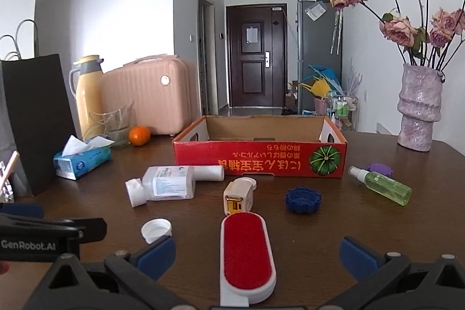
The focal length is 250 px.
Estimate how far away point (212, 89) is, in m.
4.116
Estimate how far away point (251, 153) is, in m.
0.457
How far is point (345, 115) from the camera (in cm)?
201.9
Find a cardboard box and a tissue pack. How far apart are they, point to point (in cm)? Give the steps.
Cardboard box: pixel (278, 146), depth: about 44.6 cm
Tissue pack: pixel (72, 167), depth: about 46.7 cm
Gap in the image plane: about 46.9 cm
Depth gap = 46.7 - 44.6 = 2.1 cm
Distance = sqrt(gap in the image plane^2 + depth gap^2) = sqrt(46.9^2 + 2.1^2) = 46.9 cm
